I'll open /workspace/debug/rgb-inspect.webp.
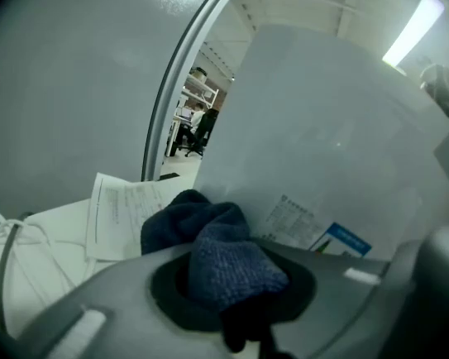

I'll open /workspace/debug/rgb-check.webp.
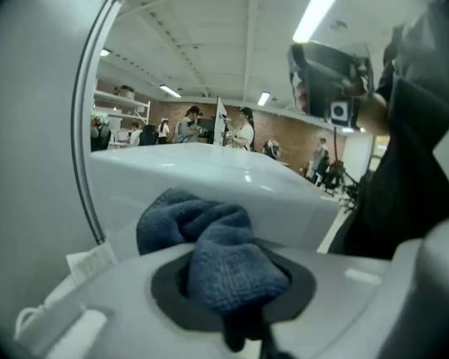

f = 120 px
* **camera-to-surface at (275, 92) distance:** 309.9 cm
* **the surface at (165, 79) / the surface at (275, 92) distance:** 348.7 cm
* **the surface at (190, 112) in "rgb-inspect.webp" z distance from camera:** 263.2 cm
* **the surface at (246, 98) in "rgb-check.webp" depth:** 406.5 cm
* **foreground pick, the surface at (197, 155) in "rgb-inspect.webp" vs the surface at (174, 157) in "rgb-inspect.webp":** the surface at (174, 157) in "rgb-inspect.webp"
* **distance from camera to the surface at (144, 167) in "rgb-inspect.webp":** 31.8 cm
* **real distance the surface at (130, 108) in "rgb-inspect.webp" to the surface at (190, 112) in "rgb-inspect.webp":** 290.7 cm
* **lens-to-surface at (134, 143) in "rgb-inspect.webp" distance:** 24.4 cm
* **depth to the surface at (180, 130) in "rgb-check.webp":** 209.5 cm
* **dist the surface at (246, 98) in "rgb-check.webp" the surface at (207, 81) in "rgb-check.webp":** 161.4 cm
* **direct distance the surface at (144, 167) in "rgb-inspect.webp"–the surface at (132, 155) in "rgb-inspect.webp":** 6.5 cm
